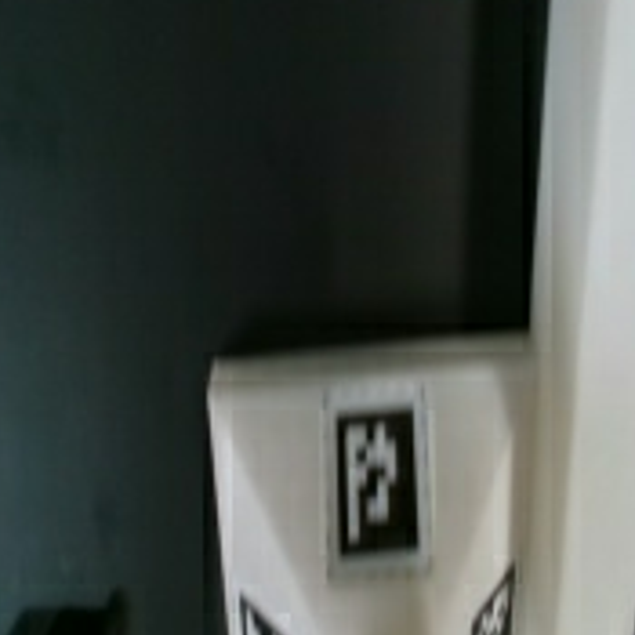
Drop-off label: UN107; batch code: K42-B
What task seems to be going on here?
No clear task can be made out, though the coded markers may be there to help with tracking or calibration.

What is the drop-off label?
UN107

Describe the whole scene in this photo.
A pale, off-white object with slanted inner faces carries black-and-white square-patterned markers, one facing the camera and two more partly cut off at the bottom edge. Behind it is a dark, almost black area that turns blue-green toward the left, and a pale vertical surface runs down the right side. The image is blurry and dim.

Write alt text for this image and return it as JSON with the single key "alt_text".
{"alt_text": "Blurry view of an off-white object bearing black-and-white coded markers against a dark background, with a pale vertical surface on the right"}

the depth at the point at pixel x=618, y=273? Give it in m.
~0.114 m.

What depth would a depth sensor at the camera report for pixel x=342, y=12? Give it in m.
~0.134 m.

